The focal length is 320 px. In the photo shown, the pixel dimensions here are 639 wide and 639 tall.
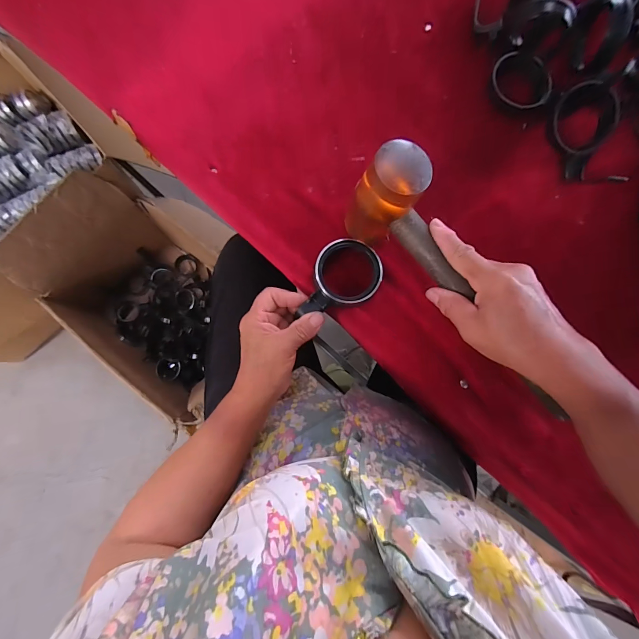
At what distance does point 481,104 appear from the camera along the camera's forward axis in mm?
396

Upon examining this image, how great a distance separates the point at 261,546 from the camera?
0.662 ft

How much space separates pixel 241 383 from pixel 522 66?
20.36 inches

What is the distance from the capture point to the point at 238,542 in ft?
0.701

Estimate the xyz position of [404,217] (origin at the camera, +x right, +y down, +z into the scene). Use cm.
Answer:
(8.0, -9.6, 29.9)

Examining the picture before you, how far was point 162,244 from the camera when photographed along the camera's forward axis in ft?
3.649

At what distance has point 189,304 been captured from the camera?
1.034 m

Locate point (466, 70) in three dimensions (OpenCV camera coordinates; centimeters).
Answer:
(18.6, -31.6, 40.3)

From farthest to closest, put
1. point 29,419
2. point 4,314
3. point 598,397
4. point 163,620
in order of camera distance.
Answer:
1. point 29,419
2. point 4,314
3. point 598,397
4. point 163,620

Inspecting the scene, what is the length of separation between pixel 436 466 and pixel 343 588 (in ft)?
0.659

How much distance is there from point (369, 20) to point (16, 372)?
1.302 meters

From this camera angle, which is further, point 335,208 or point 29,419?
point 29,419

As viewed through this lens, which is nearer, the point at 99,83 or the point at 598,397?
the point at 598,397

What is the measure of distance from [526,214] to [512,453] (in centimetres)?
27.1

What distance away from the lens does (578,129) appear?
0.395 metres

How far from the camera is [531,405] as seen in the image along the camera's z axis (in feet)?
1.093

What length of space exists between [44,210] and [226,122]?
0.597 m

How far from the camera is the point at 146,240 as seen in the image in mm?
1047

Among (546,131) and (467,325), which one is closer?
(467,325)

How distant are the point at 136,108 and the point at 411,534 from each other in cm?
52.3

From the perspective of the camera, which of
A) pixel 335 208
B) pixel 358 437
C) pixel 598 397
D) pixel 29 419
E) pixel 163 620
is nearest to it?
pixel 163 620

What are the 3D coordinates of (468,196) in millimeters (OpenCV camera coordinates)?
(176, -145, 375)

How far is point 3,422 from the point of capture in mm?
1015
